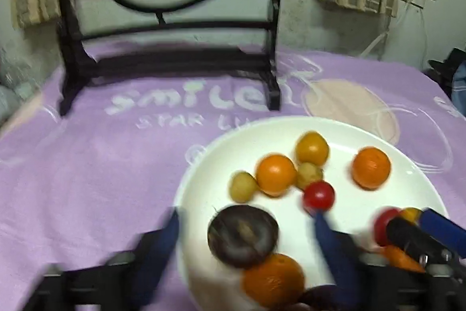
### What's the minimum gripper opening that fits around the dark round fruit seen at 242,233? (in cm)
4.5 centimetres

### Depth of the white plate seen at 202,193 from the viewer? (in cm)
20.8 centimetres

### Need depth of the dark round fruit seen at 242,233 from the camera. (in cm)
14.9 centimetres

